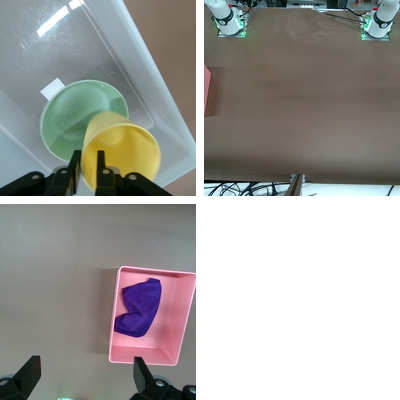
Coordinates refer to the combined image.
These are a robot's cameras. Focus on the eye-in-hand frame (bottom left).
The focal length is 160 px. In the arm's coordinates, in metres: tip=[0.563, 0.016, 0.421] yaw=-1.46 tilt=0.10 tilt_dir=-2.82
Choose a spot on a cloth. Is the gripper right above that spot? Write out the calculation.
Cloth: at (139, 308)
Where the gripper would land: (92, 294)
Error right in the image ≈ 0.158 m
Error up in the image ≈ -0.042 m
Image right, in the arm's axes = (cos(yaw), sin(yaw)) = (cos(-1.46), sin(-1.46)) = (0.111, -0.994)
Image up, in the arm's axes = (-sin(yaw), cos(yaw)) = (0.994, 0.111)
Move = error right · image right + error up · image up = 0.158 · (0.111, -0.994) + (-0.042) · (0.994, 0.111) = (-0.024, -0.162) m
Goal = tip + move = (0.563, 0.016) + (-0.024, -0.162) = (0.539, -0.146) m
Distance to move = √((-0.024)² + (-0.162)²) = 0.164 m
Lined up (within 0.02 m)? 0.164 ≥ 0.02, so no
